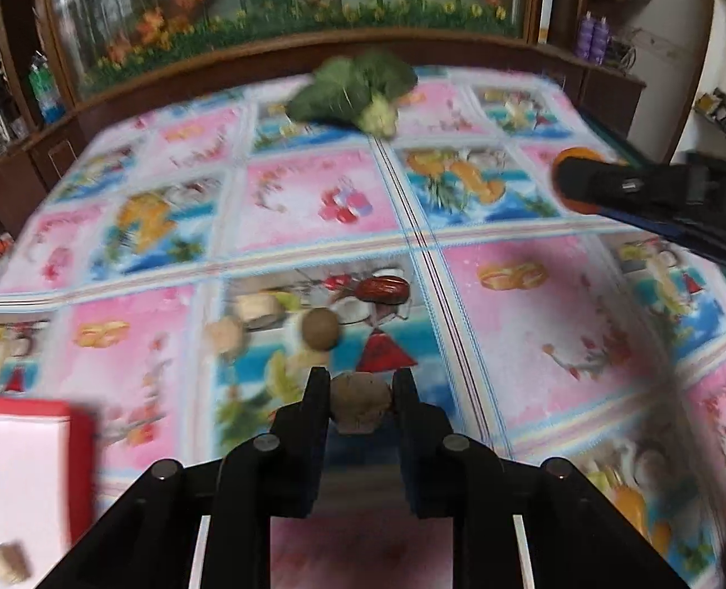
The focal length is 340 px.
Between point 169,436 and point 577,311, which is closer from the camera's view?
point 169,436

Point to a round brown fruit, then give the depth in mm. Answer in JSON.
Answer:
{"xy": [319, 328], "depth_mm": 189}

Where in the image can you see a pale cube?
(4, 565)

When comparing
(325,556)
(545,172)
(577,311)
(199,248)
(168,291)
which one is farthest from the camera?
(545,172)

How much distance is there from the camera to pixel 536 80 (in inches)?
16.69

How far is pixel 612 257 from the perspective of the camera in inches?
8.80

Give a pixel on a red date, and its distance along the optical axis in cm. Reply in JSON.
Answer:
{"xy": [382, 290], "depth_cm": 19.3}

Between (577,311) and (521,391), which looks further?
(577,311)

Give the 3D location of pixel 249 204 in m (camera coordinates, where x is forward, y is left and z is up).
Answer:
(0.269, 0.094, 0.074)

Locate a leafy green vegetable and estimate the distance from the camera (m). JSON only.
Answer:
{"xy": [359, 91], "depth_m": 0.304}

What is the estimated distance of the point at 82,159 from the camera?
36.7 centimetres

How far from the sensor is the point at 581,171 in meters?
0.11

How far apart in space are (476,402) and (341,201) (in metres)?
0.18

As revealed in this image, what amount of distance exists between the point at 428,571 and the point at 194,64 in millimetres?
1293

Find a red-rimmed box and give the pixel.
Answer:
[3, 475]

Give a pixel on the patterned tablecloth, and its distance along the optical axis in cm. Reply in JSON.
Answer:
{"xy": [560, 336], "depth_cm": 18.4}

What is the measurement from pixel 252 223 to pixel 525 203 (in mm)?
226

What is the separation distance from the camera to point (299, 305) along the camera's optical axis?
20.4 cm

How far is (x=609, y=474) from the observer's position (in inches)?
5.09

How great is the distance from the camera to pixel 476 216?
251mm

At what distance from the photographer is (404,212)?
25.4 centimetres

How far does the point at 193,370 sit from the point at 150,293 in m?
0.08

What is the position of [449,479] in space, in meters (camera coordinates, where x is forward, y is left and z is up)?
(0.071, -0.020, -0.044)
